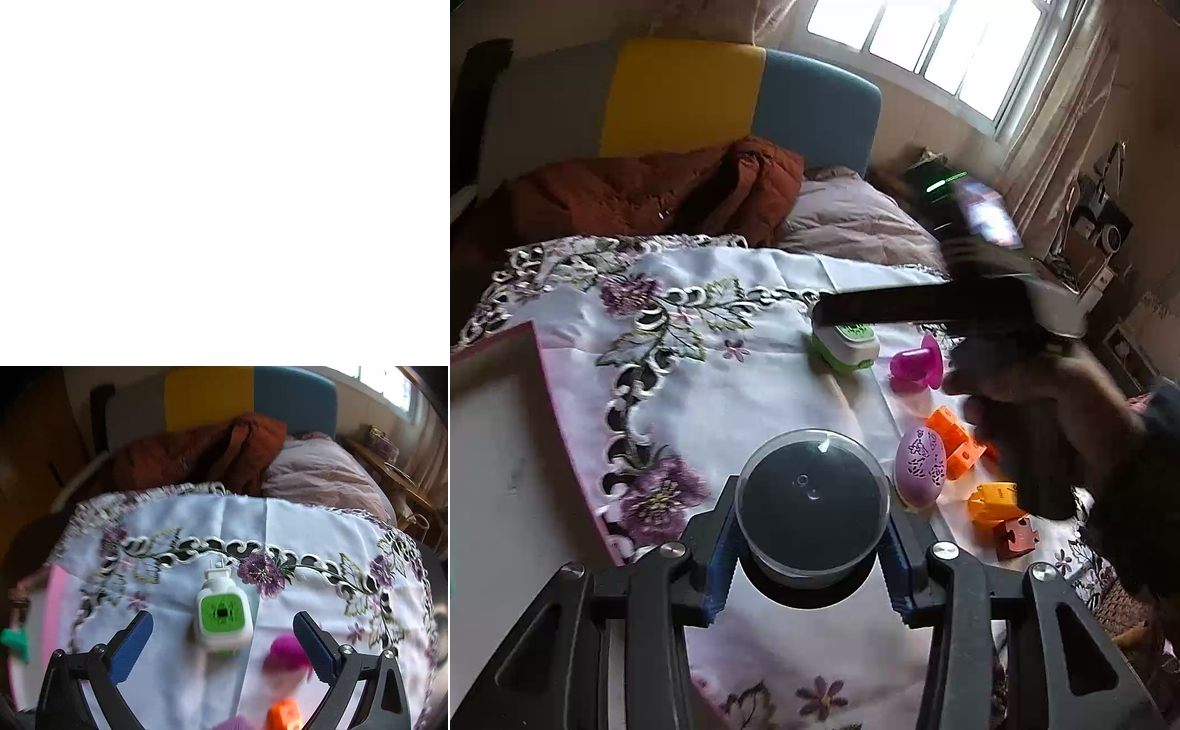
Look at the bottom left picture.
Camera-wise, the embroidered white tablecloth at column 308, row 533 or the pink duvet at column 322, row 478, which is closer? The embroidered white tablecloth
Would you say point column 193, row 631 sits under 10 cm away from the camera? Nope
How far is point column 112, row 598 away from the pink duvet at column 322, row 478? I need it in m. Around 0.462 m
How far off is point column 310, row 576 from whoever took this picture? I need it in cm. Around 19.0 cm
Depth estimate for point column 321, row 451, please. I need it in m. Around 0.349 m
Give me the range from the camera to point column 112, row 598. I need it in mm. Around 177 mm
